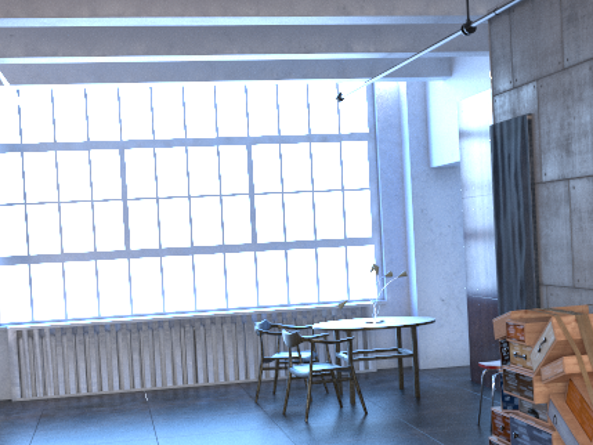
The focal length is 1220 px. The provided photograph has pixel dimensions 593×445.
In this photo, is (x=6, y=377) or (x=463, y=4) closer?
(x=463, y=4)

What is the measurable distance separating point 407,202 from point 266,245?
1840 mm

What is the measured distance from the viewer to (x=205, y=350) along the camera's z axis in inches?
587

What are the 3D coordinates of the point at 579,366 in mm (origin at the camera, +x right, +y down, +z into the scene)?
(1353, 690, 5732)

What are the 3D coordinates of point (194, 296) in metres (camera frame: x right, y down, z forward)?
(-1.24, 0.91, 15.21)

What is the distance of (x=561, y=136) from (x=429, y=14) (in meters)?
2.46

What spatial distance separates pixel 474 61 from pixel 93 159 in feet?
15.9

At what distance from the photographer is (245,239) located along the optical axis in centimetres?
1532

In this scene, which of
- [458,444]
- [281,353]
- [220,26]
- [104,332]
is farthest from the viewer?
[104,332]

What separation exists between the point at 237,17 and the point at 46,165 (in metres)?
5.95

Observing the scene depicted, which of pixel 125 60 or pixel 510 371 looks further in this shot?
pixel 125 60

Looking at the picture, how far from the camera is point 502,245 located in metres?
8.98

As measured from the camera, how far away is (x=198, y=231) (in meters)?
15.2

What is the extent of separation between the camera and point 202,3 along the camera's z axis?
378 inches

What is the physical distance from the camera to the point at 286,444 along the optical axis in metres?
10.3

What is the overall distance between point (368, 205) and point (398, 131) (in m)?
1.00

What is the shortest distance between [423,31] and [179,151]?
4.36 m

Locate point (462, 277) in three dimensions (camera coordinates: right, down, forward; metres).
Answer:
(2.08, 0.68, 15.20)

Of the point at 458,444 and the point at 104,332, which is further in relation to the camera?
the point at 104,332

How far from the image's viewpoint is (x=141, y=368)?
14995mm

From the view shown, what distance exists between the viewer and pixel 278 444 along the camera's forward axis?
34.0 feet

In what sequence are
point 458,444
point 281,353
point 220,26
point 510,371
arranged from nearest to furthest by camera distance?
1. point 510,371
2. point 458,444
3. point 220,26
4. point 281,353

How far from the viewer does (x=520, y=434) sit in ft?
21.5
